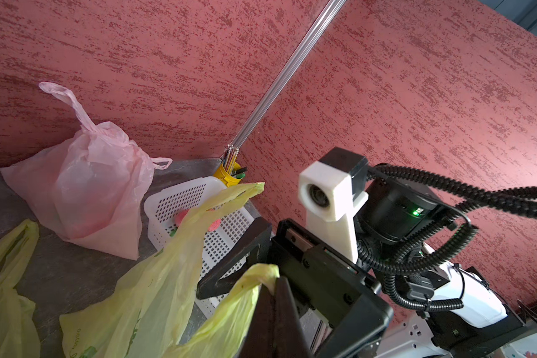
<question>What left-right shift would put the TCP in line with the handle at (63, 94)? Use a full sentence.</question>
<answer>The left-right offset of the handle at (63, 94) with respect to the end effector is 31.6 cm to the left.</answer>
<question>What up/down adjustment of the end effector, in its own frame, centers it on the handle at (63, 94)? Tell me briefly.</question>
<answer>Go 3.9 cm up.</answer>
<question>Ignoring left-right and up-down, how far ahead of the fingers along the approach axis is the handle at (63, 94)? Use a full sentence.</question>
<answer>Ignoring sideways offset, the handle at (63, 94) is ahead of the fingertips along the gripper's pointing direction by 26.6 cm.</answer>
